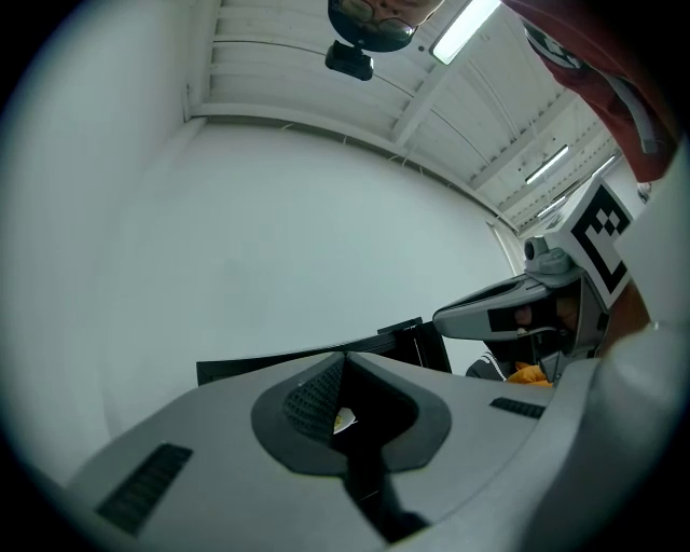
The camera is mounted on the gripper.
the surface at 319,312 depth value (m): 0.7
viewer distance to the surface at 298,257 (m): 0.7
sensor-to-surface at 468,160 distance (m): 1.8
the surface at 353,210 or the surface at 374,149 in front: surface at 353,210
